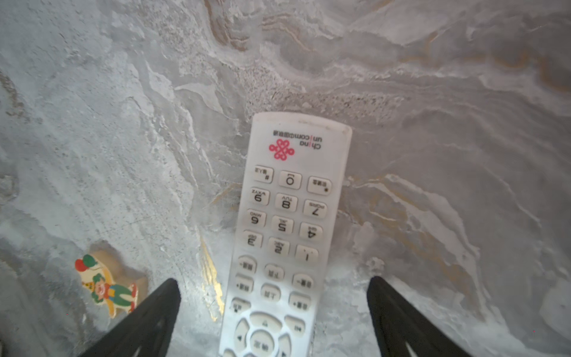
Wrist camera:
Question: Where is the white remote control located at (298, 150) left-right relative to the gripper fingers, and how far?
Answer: 0.014 metres to the right

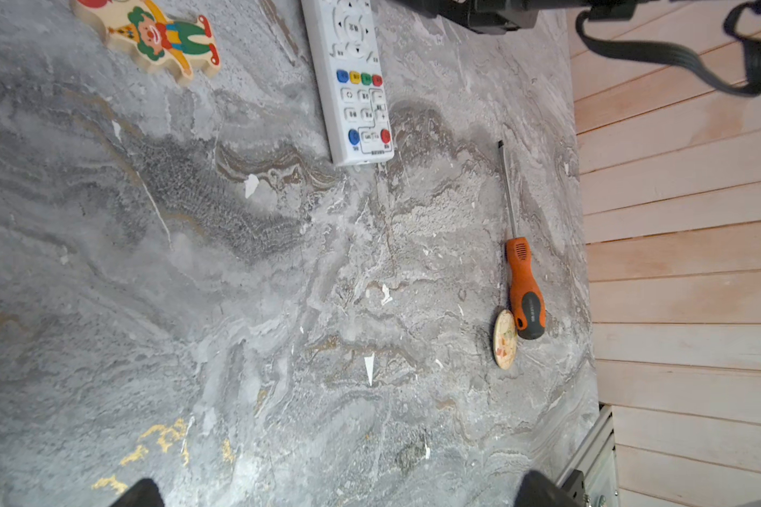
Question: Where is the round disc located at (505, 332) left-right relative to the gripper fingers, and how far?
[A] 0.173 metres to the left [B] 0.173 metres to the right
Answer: B

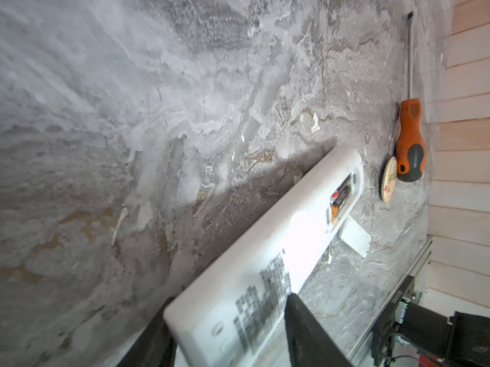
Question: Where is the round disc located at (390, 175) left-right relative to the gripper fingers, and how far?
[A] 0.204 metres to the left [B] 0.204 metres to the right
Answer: B

